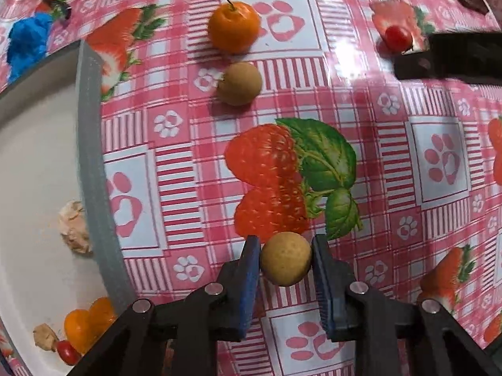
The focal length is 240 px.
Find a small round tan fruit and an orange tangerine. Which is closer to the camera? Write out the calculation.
Small round tan fruit: at (286, 259), depth ≈ 10.0 cm
Orange tangerine: at (234, 27), depth ≈ 12.2 cm
Depths: 10.0 < 12.2
Closer to the camera: small round tan fruit
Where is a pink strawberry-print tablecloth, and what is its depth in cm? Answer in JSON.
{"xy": [441, 157], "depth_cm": 17.0}
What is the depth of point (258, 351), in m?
0.144
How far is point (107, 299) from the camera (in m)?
0.112
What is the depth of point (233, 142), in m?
0.147
